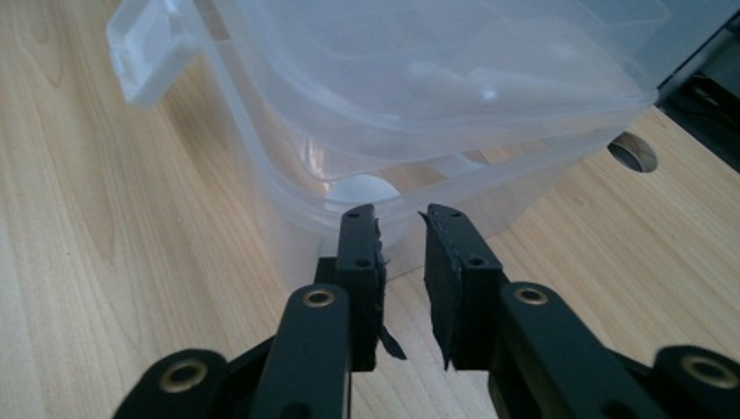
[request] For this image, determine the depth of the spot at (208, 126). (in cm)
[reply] about 25.9 cm
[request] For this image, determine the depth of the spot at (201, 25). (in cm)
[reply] about 16.8 cm
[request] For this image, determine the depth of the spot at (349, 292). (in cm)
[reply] about 7.8 cm
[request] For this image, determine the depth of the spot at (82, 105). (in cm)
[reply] about 24.9 cm
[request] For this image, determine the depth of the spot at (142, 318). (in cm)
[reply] about 18.7 cm
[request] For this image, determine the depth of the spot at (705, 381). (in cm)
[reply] about 5.4 cm
